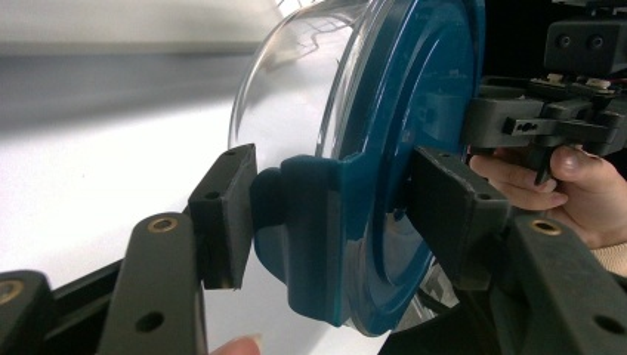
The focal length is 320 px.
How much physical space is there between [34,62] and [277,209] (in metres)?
0.185

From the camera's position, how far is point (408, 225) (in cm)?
13.0

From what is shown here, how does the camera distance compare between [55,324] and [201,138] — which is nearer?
[55,324]

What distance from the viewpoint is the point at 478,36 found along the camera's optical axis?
146mm

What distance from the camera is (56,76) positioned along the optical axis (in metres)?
0.186

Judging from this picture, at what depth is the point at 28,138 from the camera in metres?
0.167

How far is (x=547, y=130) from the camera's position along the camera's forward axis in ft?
0.543

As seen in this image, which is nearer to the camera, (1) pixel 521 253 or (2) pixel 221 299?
(1) pixel 521 253

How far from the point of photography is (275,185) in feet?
0.317

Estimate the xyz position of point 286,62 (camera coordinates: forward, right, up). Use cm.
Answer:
(13.2, -1.1, 4.7)

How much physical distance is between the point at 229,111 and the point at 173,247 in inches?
8.52

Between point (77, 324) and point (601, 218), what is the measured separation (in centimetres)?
29.7

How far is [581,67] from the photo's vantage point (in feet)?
0.669

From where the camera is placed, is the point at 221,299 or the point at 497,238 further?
the point at 221,299

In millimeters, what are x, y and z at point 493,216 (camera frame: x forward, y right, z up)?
(77, 43, -9)

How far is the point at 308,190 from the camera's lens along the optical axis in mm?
87

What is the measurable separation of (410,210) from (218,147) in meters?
0.175

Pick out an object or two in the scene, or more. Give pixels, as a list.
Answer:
- clear bowl (296, 89)
